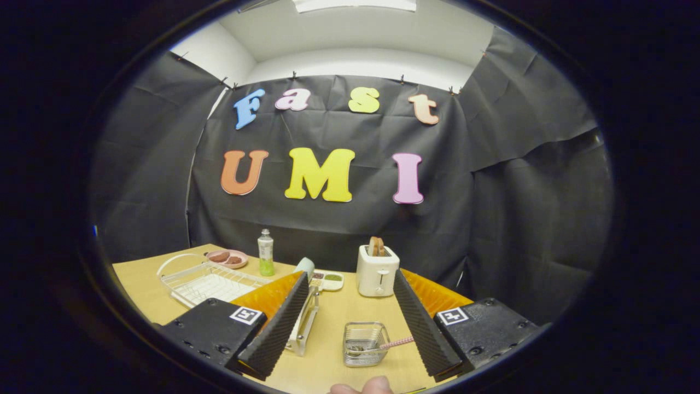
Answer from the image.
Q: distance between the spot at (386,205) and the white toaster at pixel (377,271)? Somewhere around 0.437m.
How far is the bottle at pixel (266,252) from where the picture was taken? Roughly 0.570m.
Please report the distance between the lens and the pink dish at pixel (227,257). 0.639m or so.
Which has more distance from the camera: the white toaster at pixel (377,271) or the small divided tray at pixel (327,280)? The small divided tray is deeper.
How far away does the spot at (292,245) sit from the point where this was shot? Somewhere near 0.842m.
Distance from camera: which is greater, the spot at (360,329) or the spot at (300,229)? Looks like the spot at (300,229).
